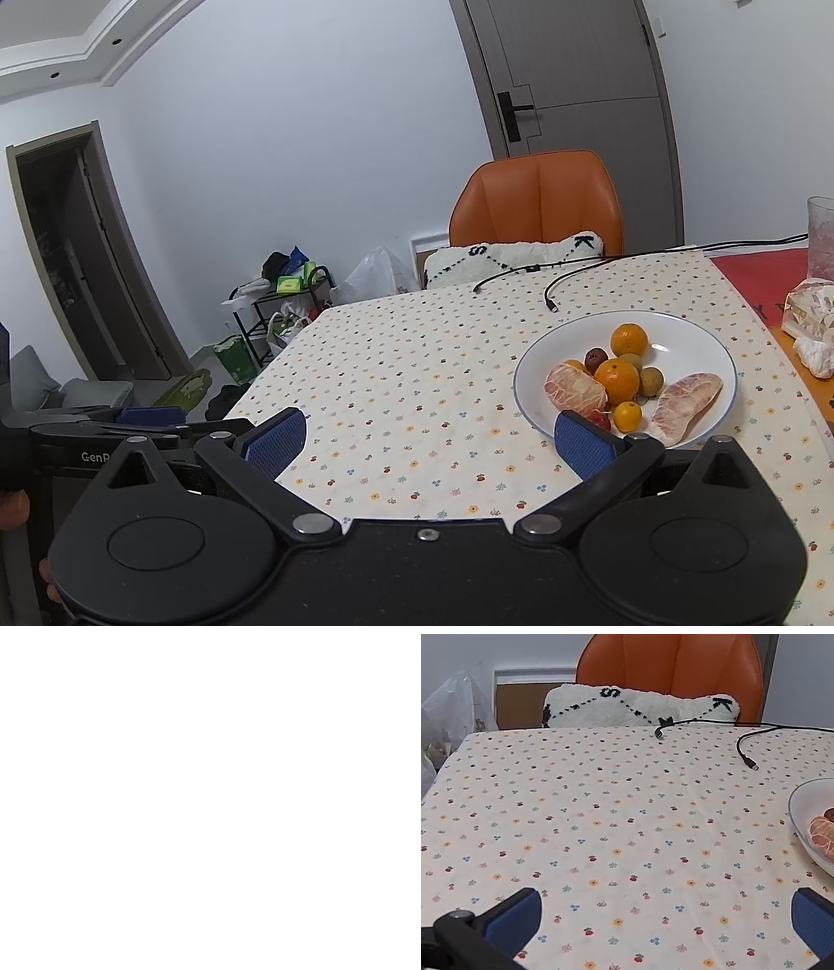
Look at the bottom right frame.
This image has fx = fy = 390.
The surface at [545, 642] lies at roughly 166.4 centimeters from the camera.
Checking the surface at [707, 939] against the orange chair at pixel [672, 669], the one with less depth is the surface at [707, 939].
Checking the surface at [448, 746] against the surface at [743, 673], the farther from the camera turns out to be the surface at [448, 746].
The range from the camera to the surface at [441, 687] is 147.5 centimeters.
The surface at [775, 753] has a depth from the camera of 59.3 centimeters.
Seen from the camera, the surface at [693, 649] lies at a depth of 96.4 centimeters.
